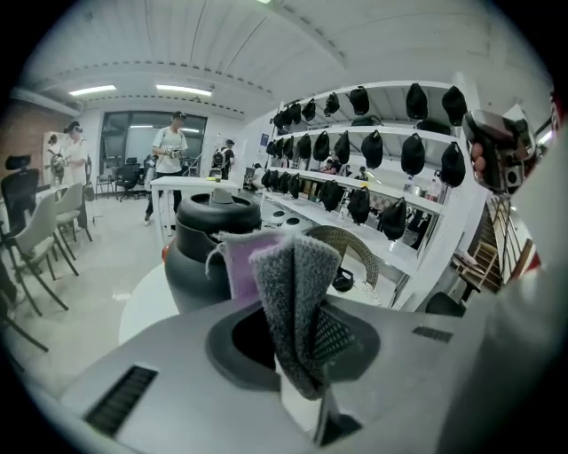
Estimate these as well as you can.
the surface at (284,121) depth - 55.6 in
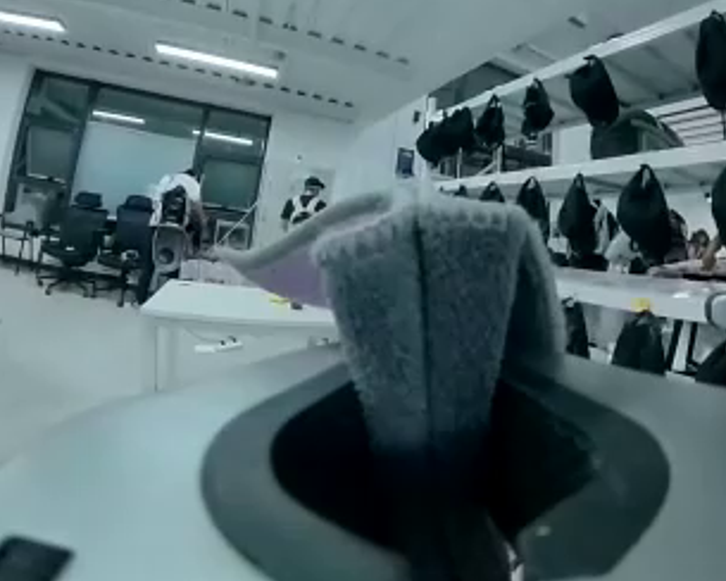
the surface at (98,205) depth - 149.8 in
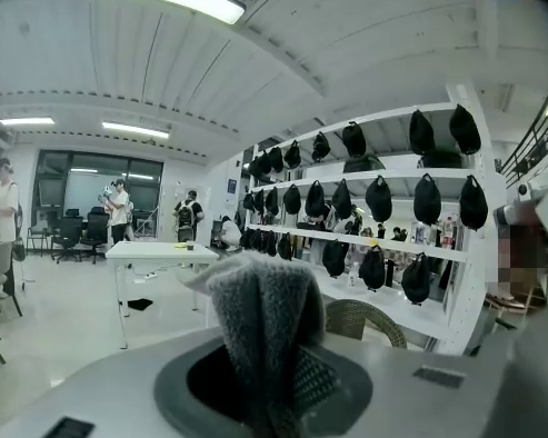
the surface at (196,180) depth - 174.1 in
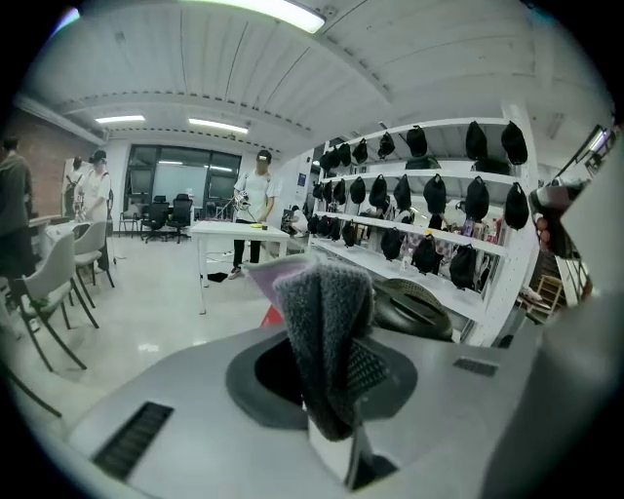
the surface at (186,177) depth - 124.1 in
